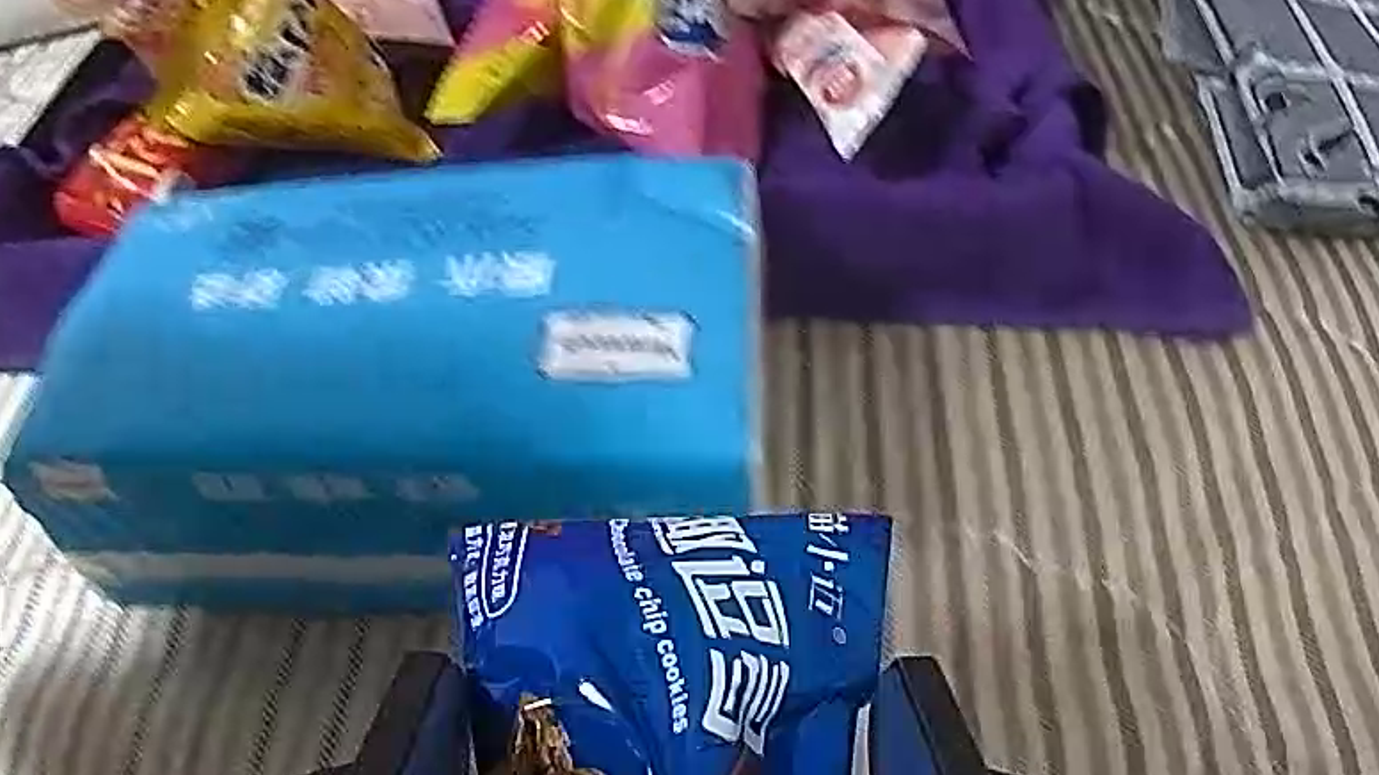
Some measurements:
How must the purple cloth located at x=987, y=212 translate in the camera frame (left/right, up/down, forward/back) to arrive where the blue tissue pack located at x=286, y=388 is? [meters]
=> left: 0.146, down: 0.042, back: 0.052
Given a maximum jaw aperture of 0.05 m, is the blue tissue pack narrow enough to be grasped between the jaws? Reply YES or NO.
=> NO
